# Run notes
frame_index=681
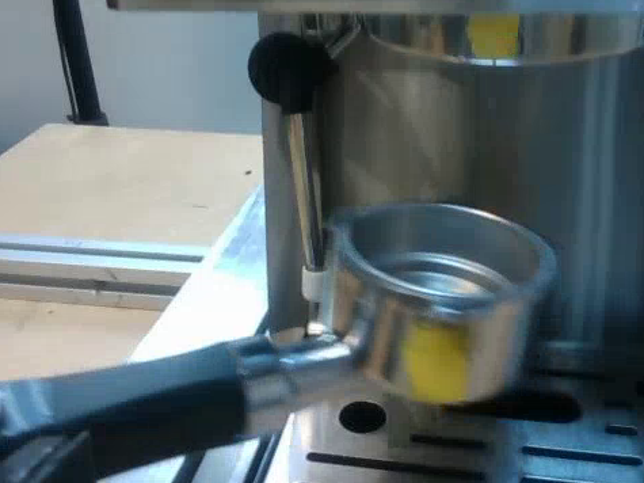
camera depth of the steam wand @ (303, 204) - 34.3 cm
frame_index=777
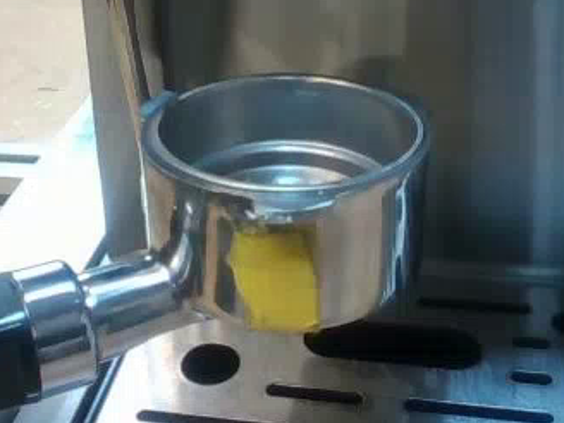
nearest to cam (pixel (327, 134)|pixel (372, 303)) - Pixel (372, 303)
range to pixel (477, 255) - 36.5 cm
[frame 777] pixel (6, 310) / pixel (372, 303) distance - 7.0 cm
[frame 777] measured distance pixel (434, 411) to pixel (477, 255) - 7.2 cm
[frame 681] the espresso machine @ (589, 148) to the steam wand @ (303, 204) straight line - 11.5 cm
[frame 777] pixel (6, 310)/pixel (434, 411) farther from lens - Pixel (434, 411)
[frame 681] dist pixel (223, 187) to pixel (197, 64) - 56.3 cm
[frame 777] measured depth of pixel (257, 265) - 19.9 cm
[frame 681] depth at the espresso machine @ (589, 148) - 31.4 cm
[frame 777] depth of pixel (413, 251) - 21.6 cm
